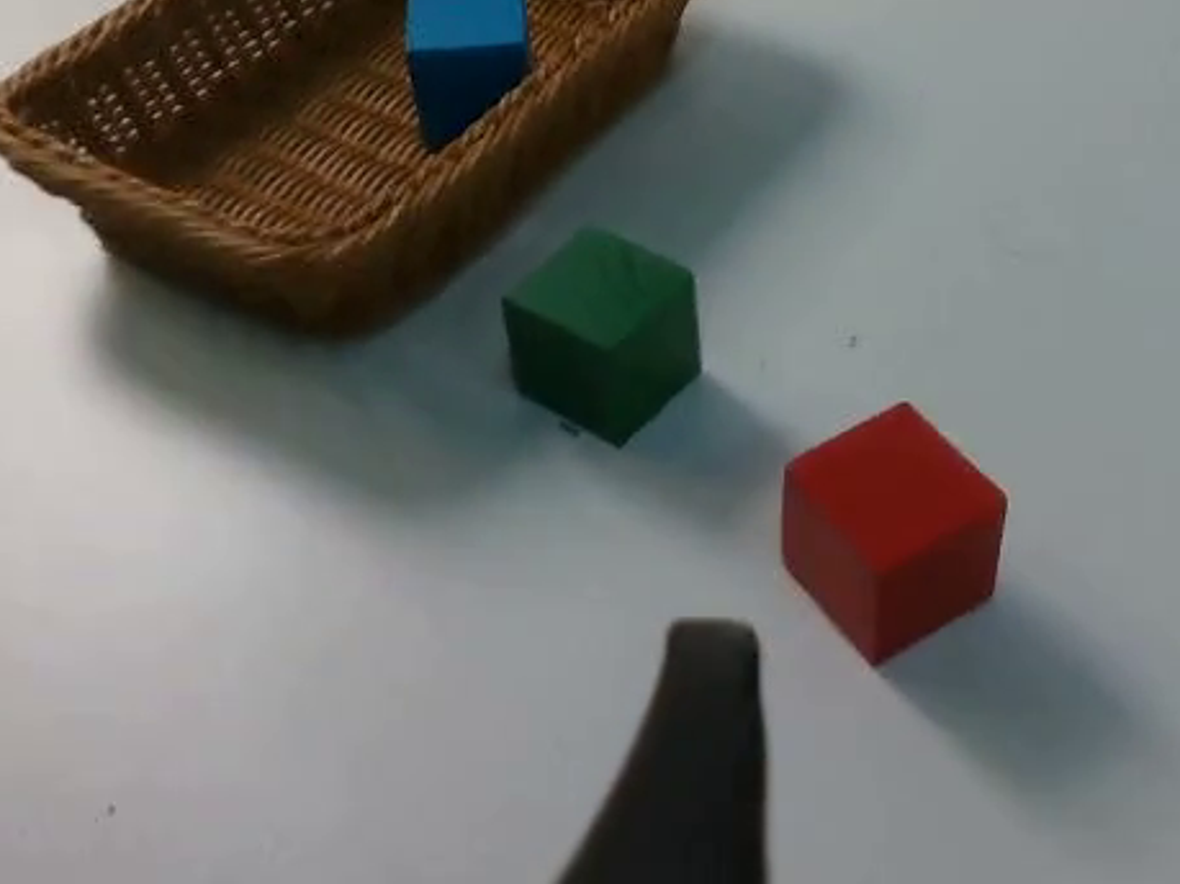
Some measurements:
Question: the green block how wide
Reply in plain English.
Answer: Roughly 72 millimetres.

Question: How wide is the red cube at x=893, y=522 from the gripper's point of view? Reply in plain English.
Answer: I'd estimate 66 millimetres.

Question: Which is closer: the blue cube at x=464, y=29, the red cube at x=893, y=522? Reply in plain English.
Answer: The red cube is in front.

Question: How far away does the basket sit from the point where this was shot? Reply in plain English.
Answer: Close to 690 millimetres.

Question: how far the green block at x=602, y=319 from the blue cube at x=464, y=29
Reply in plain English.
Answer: Around 173 millimetres.

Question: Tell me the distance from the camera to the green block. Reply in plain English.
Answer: That's 530 millimetres.

